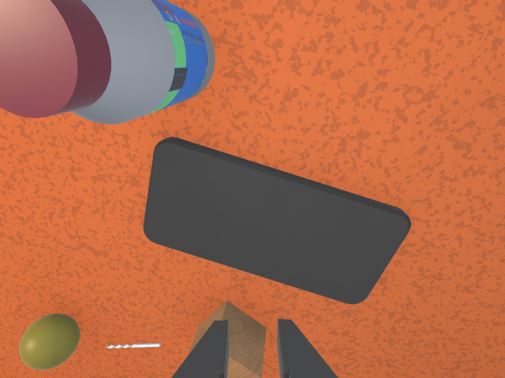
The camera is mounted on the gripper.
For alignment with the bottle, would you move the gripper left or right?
Left
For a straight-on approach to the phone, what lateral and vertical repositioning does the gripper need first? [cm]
Right: 1.1 cm, then up: 3.0 cm
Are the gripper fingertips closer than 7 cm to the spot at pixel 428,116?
No
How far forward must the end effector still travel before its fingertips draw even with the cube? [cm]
4.0 cm
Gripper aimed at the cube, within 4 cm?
No
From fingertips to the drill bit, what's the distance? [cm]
16.2 cm
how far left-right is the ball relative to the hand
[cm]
Left: 15.1 cm
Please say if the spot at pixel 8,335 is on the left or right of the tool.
Left
